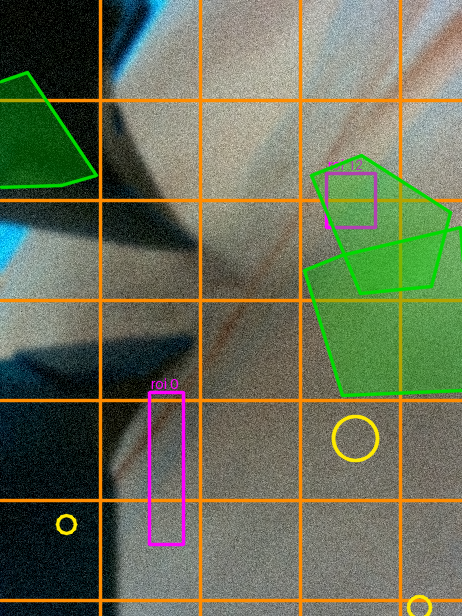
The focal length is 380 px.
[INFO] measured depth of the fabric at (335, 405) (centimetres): 10.5
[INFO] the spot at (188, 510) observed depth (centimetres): 12.5
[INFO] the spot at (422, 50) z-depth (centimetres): 11.5
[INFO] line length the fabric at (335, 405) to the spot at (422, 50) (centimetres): 11.1
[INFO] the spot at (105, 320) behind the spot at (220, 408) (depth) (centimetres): 4.8
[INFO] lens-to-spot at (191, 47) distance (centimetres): 17.5
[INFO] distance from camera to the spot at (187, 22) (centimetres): 17.6
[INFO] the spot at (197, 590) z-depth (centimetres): 11.5
